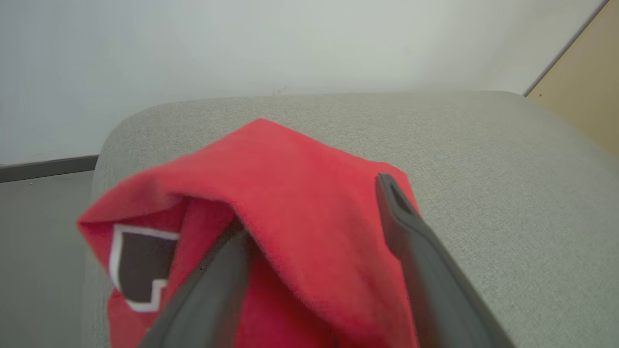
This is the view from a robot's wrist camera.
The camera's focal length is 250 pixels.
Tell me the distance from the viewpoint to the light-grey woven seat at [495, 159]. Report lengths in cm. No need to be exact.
36 centimetres

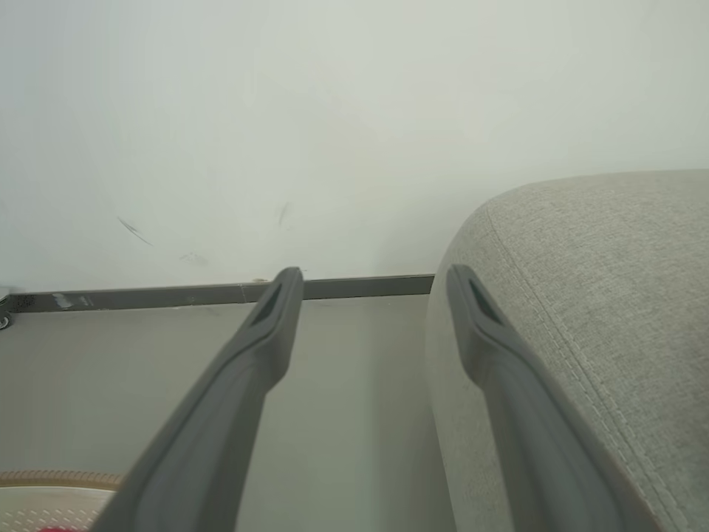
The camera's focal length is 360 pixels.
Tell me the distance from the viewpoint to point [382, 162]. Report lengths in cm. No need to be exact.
60 centimetres

